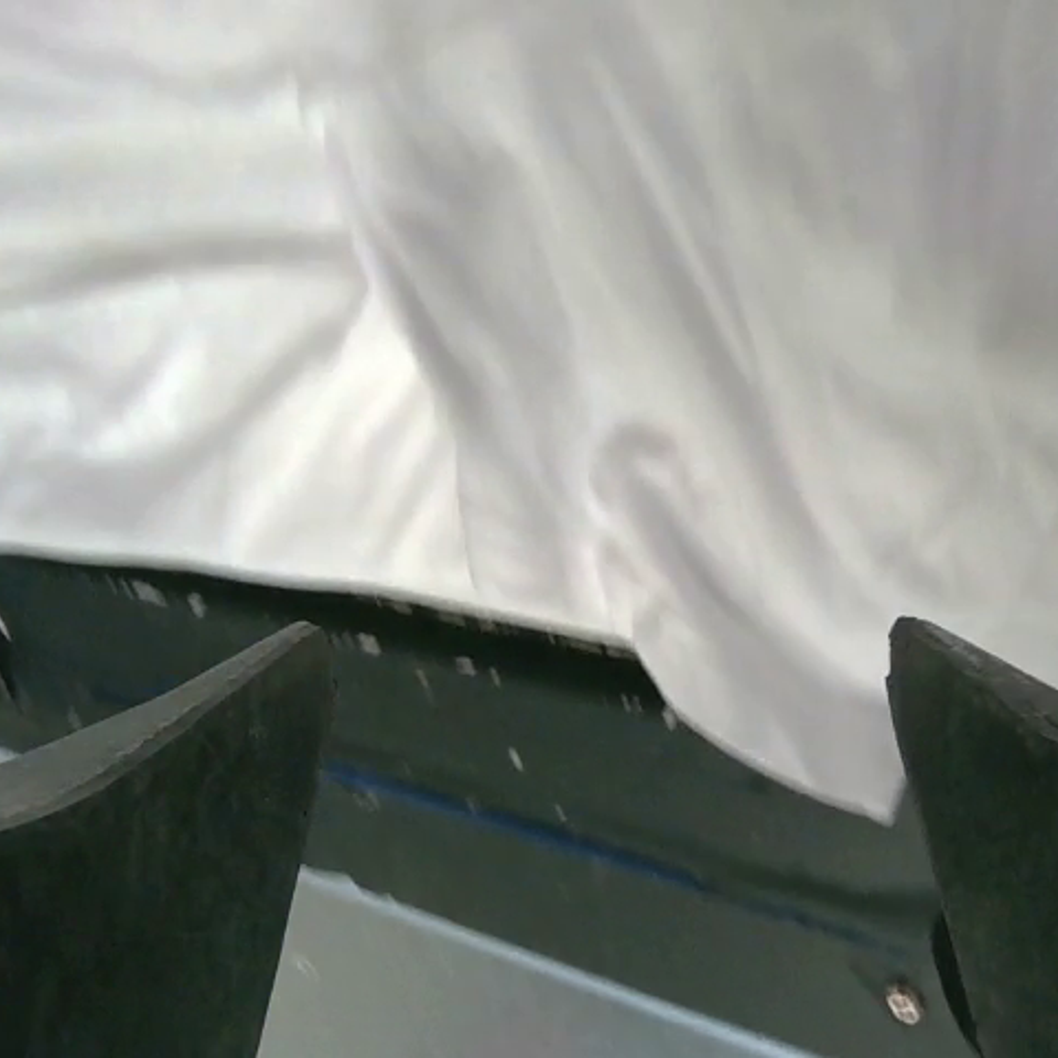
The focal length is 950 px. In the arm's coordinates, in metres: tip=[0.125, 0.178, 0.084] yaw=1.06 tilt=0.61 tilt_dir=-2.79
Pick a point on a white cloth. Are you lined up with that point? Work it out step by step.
White cloth: at (699, 329)
Going straight down, the gripper lands at: (768, 468)
Error right in the image ≈ -0.017 m
Error up in the image ≈ 0.028 m
Image right, in the arm's axes = (cos(yaw), sin(yaw)) = (cos(1.06), sin(1.06)) = (0.489, 0.872)
Image up, in the arm's axes = (-sin(yaw), cos(yaw)) = (-0.872, 0.489)
Move = error right × image right + error up × image up = -0.017 × (0.489, 0.872) + 0.028 × (-0.872, 0.489) = (-0.033, -0.001) m
New position = tip + move = (0.125, 0.178) + (-0.033, -0.001) = (0.092, 0.177) m
Length of the move = √((-0.033)² + (-0.001)²) = 0.033 m
Lined up (within 0.02 m)? 0.033 ≥ 0.02, so no
